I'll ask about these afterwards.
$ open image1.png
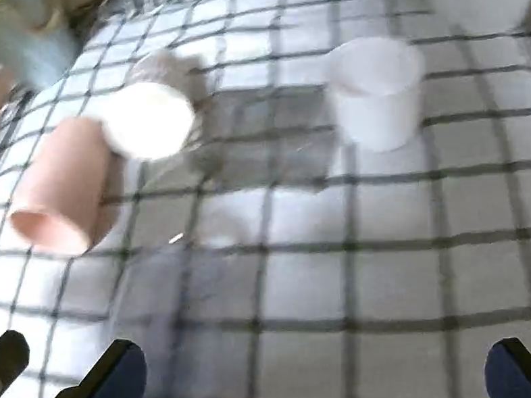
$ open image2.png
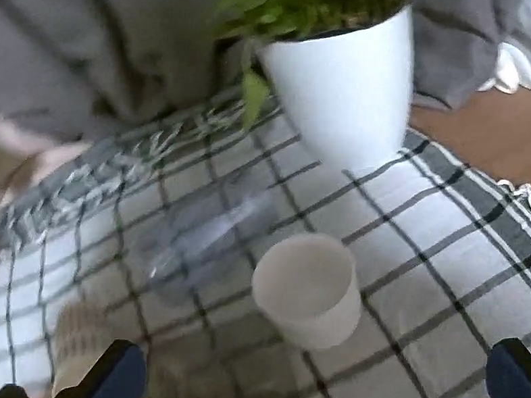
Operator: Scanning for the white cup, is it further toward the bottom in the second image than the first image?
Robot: yes
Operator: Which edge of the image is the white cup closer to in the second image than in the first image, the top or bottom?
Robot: bottom
